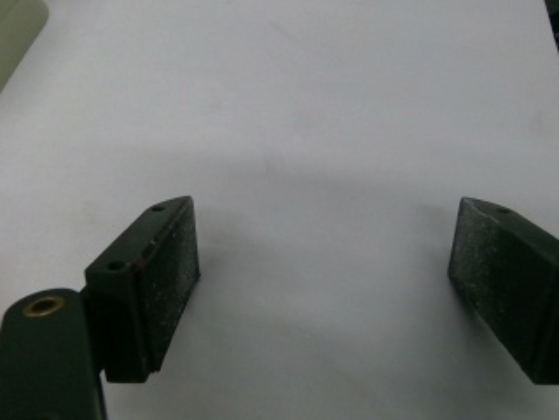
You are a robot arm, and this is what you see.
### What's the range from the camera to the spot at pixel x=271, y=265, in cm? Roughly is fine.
About 11 centimetres

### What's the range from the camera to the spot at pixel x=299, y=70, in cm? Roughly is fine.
About 14 centimetres

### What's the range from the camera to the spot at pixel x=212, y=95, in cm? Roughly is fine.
About 13 centimetres

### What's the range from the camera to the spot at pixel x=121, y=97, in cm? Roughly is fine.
About 14 centimetres

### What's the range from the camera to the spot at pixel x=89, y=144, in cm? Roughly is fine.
About 13 centimetres

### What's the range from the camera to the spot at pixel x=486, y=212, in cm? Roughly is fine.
About 8 centimetres

